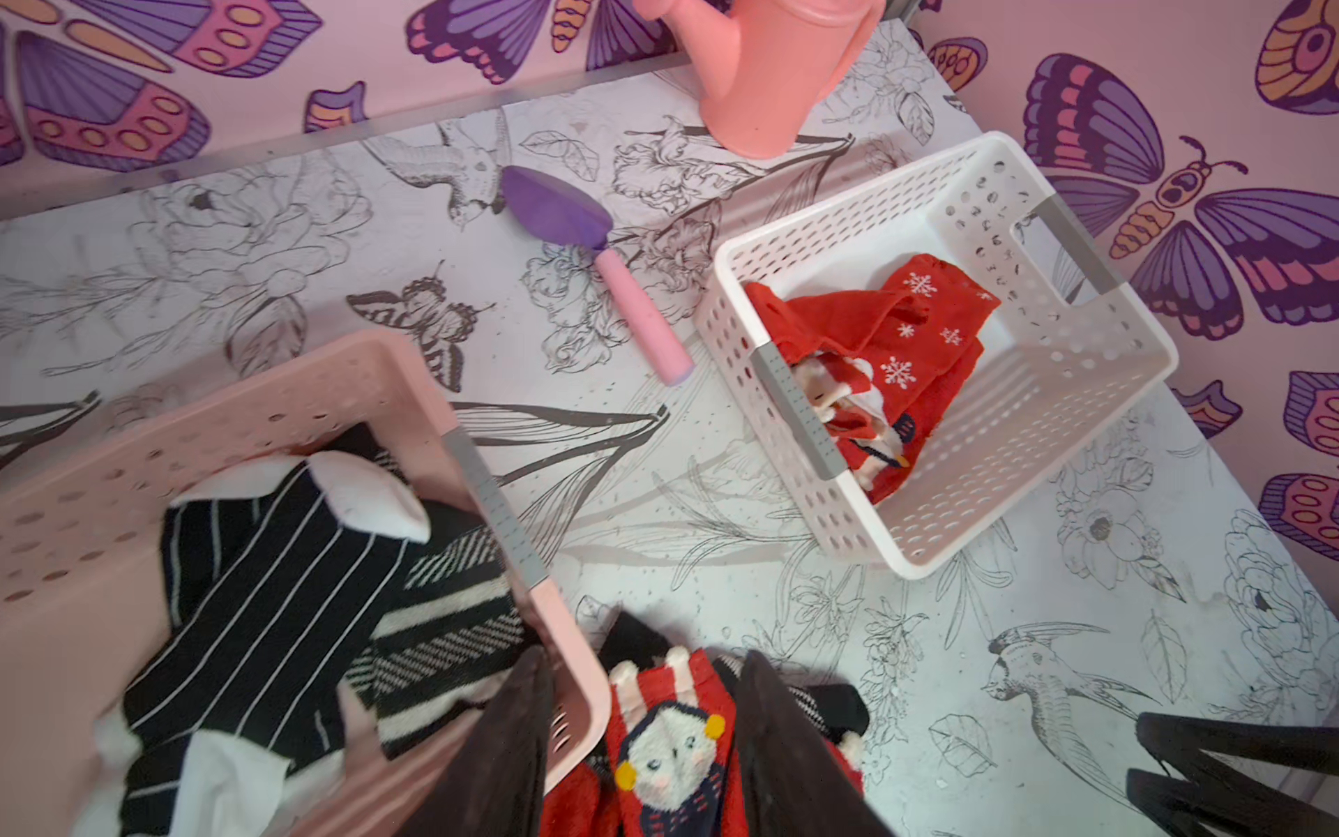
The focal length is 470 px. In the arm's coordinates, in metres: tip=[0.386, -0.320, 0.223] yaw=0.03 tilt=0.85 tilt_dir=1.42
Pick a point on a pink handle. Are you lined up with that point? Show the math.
Pink handle: pixel (667, 356)
Where the gripper would land if it went straight down: (590, 636)
Offset right in the picture ≈ 0.051 m
Offset up in the picture ≈ 0.163 m
Picture right, in the arm's axes = (cos(yaw), sin(yaw)) = (cos(0.03), sin(0.03)) = (1.000, 0.030)
Picture up, in the arm's axes = (-sin(yaw), cos(yaw)) = (-0.030, 1.000)
Move = offset right · picture right + offset up · picture up = 0.051 · (1.000, 0.030) + 0.163 · (-0.030, 1.000) = (0.046, 0.165) m
Goal = tip + move = (0.386, -0.320) + (0.046, 0.165) = (0.432, -0.155) m
Distance to move = √(0.046² + 0.165²) = 0.171 m
Lined up (within 0.02 m)? 0.171 ≥ 0.02, so no
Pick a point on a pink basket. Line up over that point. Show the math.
Pink basket: pixel (123, 483)
Where the gripper would land if it went straight down: (590, 636)
Offset right in the picture ≈ -0.211 m
Offset up in the picture ≈ 0.059 m
Picture right, in the arm's axes = (cos(yaw), sin(yaw)) = (cos(0.03), sin(0.03)) = (1.000, 0.030)
Picture up, in the arm's axes = (-sin(yaw), cos(yaw)) = (-0.030, 1.000)
Move = offset right · picture right + offset up · picture up = -0.211 · (1.000, 0.030) + 0.059 · (-0.030, 1.000) = (-0.213, 0.053) m
Goal = tip + move = (0.386, -0.320) + (-0.213, 0.053) = (0.173, -0.267) m
Distance to move = √((-0.213)² + 0.053²) = 0.219 m
Lined up already (within 0.02 m)? 0.219 ≥ 0.02, so no
